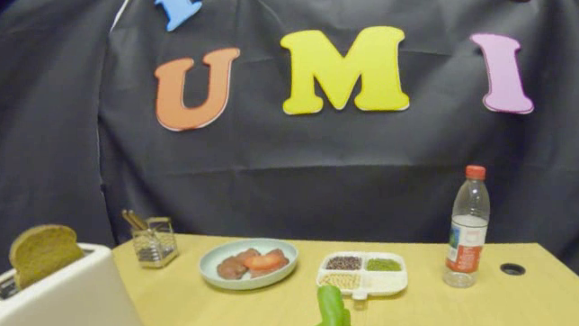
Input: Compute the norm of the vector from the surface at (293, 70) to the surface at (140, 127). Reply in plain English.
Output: That's roughly 57.4 cm.
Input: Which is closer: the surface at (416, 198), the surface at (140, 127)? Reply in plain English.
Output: Should be the surface at (416, 198).
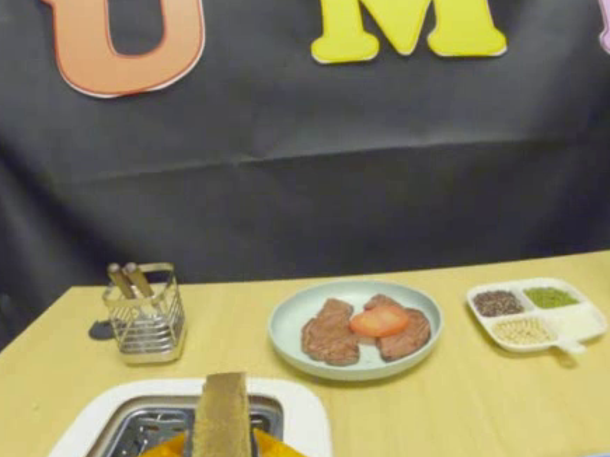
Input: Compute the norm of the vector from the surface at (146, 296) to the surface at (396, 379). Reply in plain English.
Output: That's roughly 29.3 cm.
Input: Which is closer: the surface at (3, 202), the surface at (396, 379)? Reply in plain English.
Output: Should be the surface at (396, 379).
